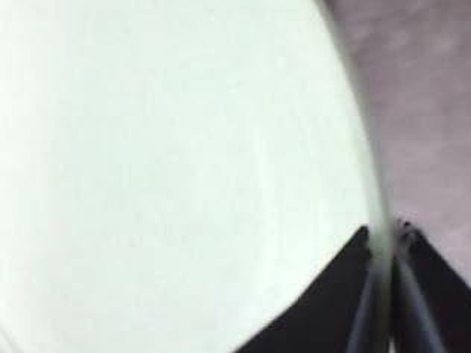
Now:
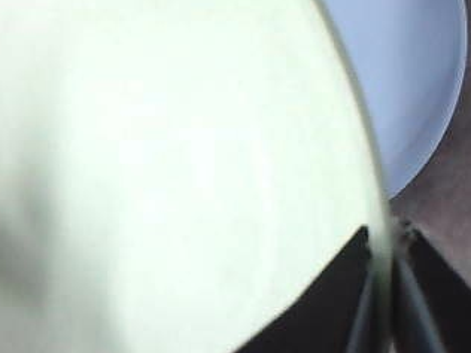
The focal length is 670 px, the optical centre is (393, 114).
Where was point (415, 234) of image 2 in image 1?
on the gripper
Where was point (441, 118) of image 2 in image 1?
hidden
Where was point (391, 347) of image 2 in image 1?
on the gripper
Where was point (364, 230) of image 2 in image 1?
on the gripper
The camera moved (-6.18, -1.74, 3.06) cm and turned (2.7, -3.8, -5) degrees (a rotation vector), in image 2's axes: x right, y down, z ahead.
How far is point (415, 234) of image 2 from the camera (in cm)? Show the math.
Same point in image 1: it moves with the camera, so can't triangulate
Depth ~ 12.6 cm
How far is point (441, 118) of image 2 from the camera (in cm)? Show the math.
Same point in image 1: hidden, so can't triangulate
Depth ~ 34.2 cm
